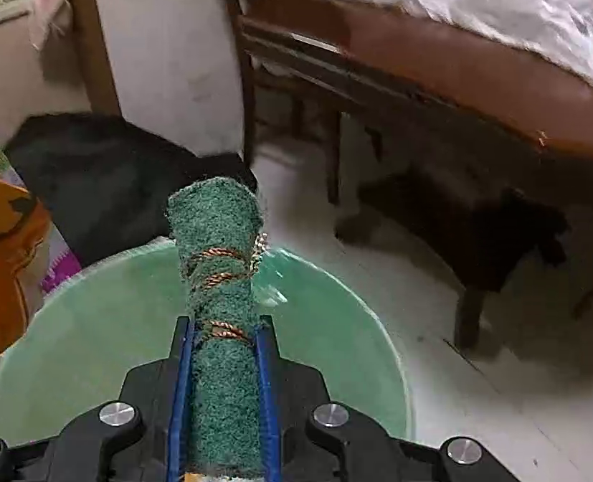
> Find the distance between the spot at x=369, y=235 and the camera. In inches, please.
About 54.7 in from the camera.
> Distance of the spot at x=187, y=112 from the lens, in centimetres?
About 162.6 cm.
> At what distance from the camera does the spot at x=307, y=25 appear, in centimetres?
68.2 cm, roughly.
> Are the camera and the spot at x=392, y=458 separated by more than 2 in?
Yes
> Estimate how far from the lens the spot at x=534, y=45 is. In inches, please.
Close to 22.6 in.
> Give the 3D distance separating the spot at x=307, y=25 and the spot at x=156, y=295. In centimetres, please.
Looks like 56.1 cm.
